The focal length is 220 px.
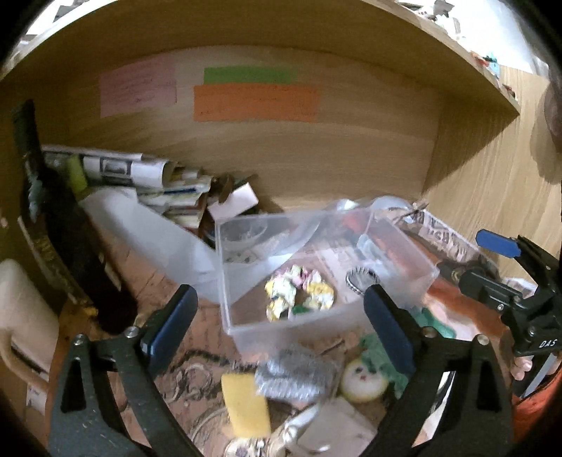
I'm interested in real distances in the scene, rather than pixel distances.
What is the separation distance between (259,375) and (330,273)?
19.5 cm

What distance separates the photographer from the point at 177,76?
0.244 metres

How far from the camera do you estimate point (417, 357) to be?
0.054 metres

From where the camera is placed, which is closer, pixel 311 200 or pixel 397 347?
pixel 397 347

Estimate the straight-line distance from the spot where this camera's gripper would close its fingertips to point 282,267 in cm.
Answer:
18.7

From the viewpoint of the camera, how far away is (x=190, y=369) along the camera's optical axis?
17.6 cm

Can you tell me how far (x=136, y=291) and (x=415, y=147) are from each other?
0.589m

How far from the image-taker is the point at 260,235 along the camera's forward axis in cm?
32.3

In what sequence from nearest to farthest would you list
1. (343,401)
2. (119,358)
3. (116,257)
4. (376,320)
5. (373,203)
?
(119,358), (376,320), (343,401), (116,257), (373,203)

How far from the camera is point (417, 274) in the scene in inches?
9.89

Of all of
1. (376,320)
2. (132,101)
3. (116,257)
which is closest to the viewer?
(376,320)

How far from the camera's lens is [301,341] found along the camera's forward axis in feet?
0.692

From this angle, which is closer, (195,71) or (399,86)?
(195,71)

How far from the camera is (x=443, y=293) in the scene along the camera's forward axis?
271 mm

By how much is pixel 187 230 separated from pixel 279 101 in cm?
24.4

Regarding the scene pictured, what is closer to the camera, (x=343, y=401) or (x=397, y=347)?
(x=397, y=347)

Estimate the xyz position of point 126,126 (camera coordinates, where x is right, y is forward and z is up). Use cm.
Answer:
(-25.7, 26.2, 16.8)

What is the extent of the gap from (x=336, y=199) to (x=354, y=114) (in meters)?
0.178

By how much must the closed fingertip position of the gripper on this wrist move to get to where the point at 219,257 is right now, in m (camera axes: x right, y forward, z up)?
(-0.065, 0.089, 0.003)

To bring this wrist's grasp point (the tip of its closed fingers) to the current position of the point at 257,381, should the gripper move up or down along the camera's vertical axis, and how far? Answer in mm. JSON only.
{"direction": "down", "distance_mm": 95}

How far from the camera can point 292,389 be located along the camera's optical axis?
0.455 feet

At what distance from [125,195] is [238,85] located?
0.229 meters

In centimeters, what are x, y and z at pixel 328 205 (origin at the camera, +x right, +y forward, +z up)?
(10.0, 43.9, 4.5)

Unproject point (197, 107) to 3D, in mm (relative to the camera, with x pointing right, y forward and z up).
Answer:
(-130, 283, 188)

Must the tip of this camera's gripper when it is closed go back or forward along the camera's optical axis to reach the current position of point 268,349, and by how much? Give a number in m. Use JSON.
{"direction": "forward", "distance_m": 0.073}

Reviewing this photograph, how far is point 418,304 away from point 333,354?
15.9 cm

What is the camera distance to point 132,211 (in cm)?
21.0
